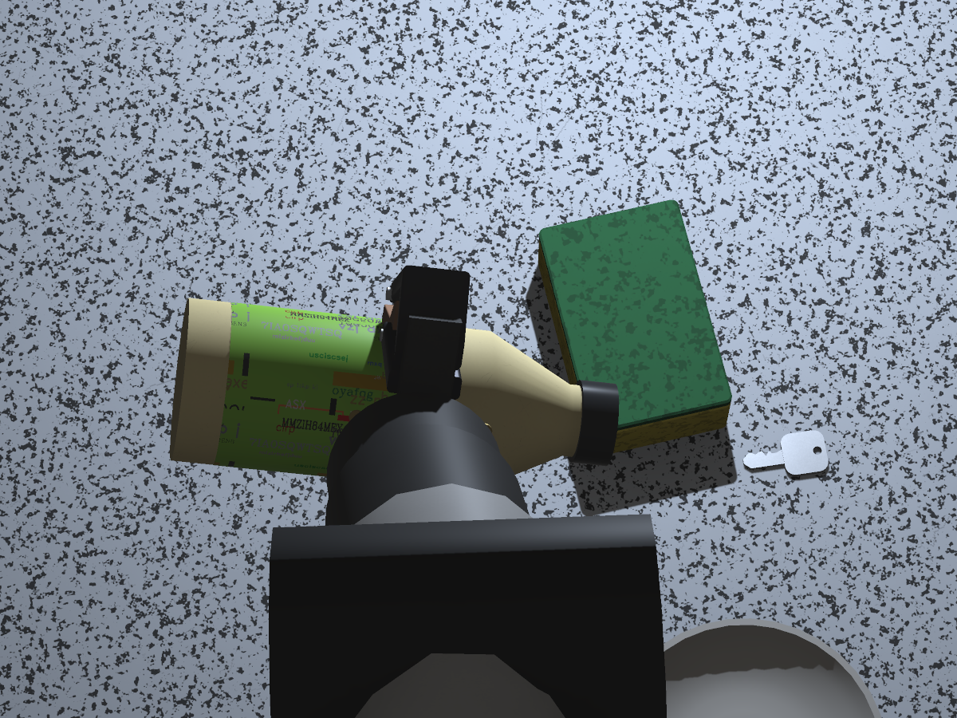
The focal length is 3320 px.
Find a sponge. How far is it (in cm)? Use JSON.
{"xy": [636, 321], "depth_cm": 152.3}
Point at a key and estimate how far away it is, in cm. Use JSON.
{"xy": [793, 455], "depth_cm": 154.0}
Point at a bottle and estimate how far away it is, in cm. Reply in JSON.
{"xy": [335, 368], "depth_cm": 115.7}
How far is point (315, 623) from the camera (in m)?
0.895
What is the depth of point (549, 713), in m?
0.883
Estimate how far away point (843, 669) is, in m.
1.483
